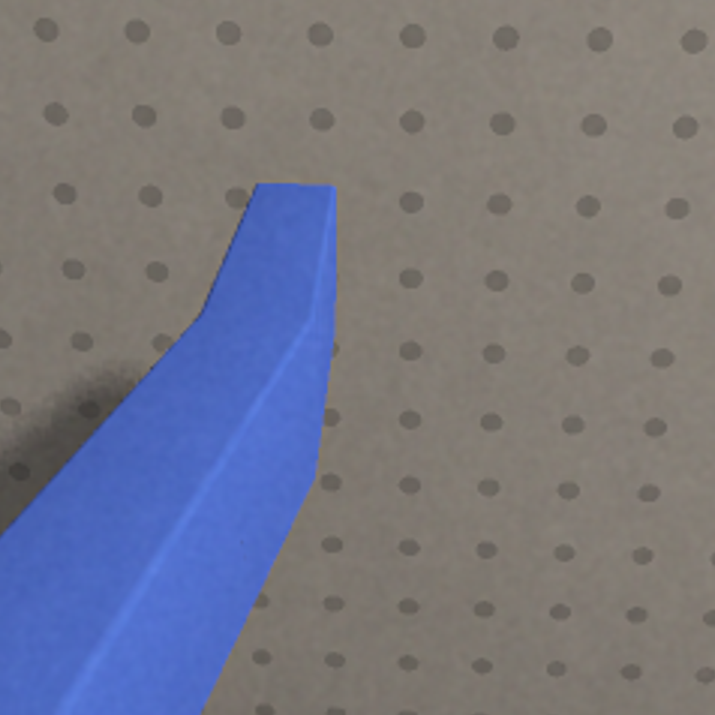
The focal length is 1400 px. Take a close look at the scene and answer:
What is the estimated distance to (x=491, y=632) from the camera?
1.128ft

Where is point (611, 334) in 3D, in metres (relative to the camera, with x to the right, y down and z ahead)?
(0.054, -0.005, 0.297)

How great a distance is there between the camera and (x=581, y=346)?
0.980ft

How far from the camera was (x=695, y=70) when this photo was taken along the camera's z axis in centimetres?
26.3

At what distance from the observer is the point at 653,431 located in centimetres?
30.9

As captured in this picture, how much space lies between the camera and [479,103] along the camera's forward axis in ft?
0.89

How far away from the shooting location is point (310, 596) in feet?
1.12

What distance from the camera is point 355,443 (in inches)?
12.47

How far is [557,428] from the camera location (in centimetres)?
31.0

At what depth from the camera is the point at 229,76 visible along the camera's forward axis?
271mm
